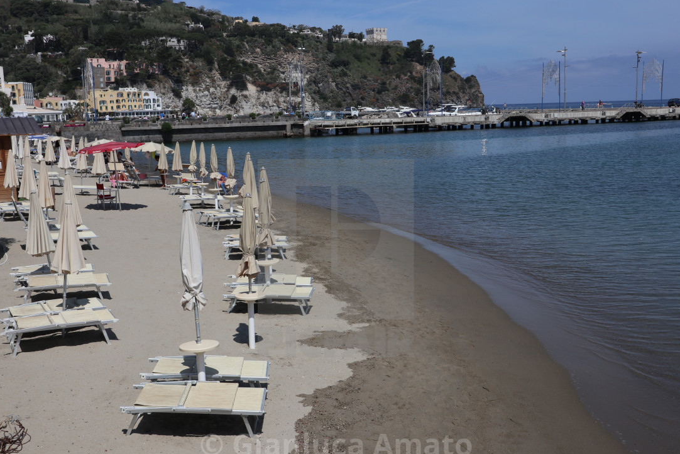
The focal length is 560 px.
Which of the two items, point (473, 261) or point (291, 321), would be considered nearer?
point (291, 321)

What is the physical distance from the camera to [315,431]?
18.6ft

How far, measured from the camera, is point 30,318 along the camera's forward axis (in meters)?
7.52

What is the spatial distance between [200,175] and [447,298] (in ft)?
55.5

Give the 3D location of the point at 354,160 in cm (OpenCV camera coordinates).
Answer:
(115, -541, 4542)

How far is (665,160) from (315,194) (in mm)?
27911

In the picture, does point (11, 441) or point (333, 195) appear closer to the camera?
point (11, 441)

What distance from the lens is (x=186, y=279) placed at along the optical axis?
243 inches

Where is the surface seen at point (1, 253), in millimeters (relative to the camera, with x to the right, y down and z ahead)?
(-7168, 566, 11740)

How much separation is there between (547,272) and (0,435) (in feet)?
35.7

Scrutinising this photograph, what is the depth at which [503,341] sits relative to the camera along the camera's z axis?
859 centimetres

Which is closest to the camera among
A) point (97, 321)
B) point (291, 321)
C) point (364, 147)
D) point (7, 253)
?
point (97, 321)

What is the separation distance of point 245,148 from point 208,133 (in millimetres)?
14475

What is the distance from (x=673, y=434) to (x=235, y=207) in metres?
13.4

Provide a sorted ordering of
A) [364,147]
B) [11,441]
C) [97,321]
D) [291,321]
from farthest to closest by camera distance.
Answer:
1. [364,147]
2. [291,321]
3. [97,321]
4. [11,441]

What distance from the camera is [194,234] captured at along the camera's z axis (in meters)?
6.18

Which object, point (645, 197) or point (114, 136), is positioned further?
point (114, 136)

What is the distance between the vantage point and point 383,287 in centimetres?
1107

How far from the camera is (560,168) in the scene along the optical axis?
3779 centimetres

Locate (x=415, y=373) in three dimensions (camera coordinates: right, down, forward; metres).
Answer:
(0.98, 1.90, 7.23)

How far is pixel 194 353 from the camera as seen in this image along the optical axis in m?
5.95

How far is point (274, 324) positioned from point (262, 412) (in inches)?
130

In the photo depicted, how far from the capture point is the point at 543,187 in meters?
28.7
